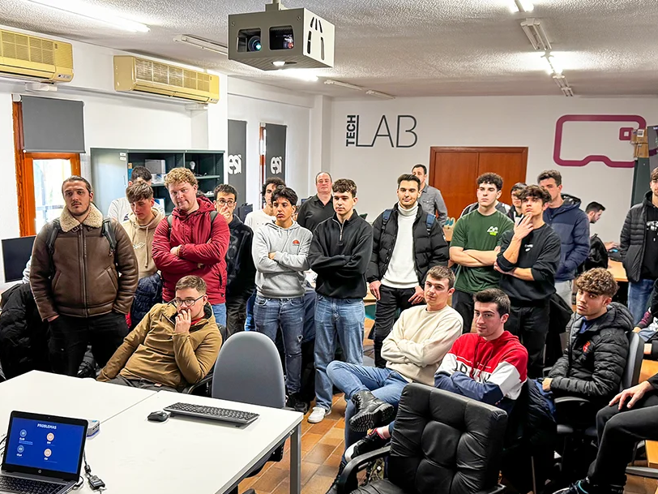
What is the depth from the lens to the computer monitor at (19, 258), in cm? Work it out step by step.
Edge pixels: (17, 237), (17, 280)
True size parallel to the image plane ≈ 35.9 cm
Size in the image = 280 − 237 = 43 px
Focal length ≈ 640 px
Depth = focal length × true size ÷ size in the image = 640 × 35.9 ÷ 43 = 534.3 cm
